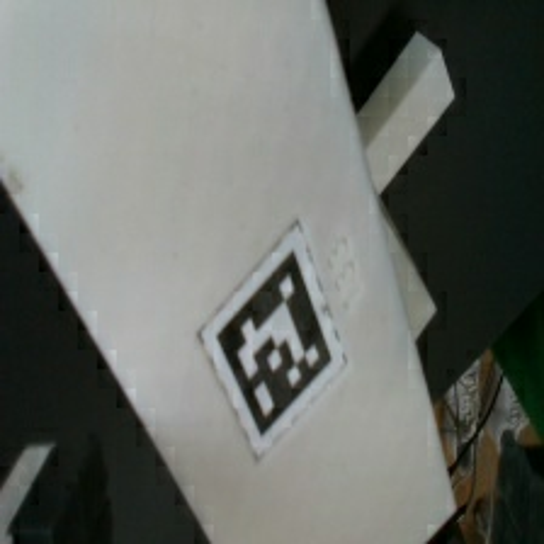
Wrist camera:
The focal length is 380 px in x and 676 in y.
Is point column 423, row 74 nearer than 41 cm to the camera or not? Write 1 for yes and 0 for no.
1
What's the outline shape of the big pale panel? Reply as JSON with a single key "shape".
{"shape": "rectangle"}
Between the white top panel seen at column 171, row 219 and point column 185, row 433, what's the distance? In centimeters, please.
3.0 cm or so.
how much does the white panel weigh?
Can't tell its weight from a photo.
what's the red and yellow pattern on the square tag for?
The tag's pattern is black and white.
